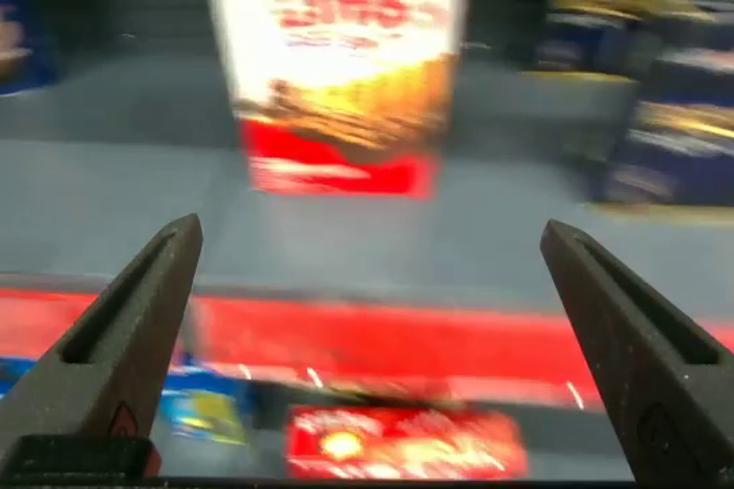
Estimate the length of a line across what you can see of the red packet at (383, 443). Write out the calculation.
True span ≈ 24.6 cm
Endpoints: (284, 443), (521, 443)
Span in pixels = 521 − 284 = 237 px
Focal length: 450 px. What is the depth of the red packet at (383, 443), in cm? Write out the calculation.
Depth = focal length × true span / span in pixels = 450 × 24.6 / 237 = 46.7 cm
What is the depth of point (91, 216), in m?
0.264
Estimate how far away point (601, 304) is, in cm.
9.5
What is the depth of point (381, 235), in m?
0.249
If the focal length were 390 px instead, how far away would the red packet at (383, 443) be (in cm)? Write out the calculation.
Depth = focal length × true span / span in pixels = 390 × 24.6 / 237 = 40.5 cm
